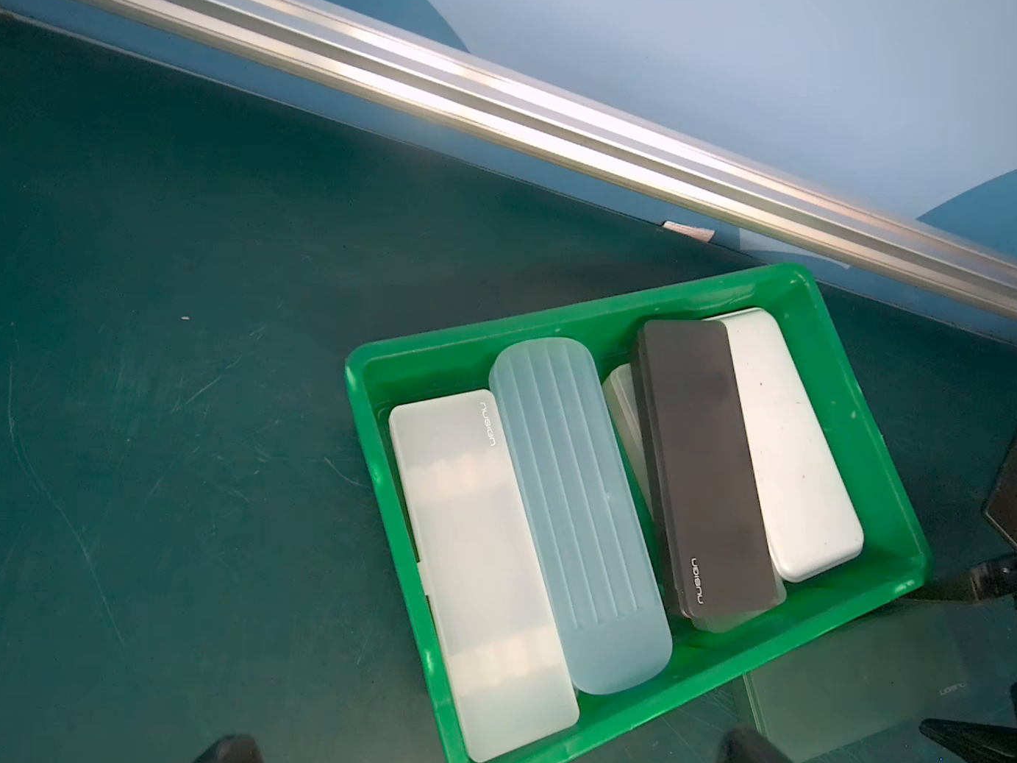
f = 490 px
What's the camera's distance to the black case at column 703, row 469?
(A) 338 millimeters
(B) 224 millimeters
(A)
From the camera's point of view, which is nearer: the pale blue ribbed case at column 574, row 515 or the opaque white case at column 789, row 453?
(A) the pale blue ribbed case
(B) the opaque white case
(A)
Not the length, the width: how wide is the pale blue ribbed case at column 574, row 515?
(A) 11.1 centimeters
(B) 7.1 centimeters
(B)
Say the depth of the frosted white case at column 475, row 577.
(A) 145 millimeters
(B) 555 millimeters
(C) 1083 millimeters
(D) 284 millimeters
(D)
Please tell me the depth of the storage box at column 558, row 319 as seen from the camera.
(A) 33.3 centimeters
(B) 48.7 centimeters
(A)
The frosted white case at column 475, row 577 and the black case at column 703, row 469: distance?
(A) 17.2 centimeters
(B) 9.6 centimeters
(A)
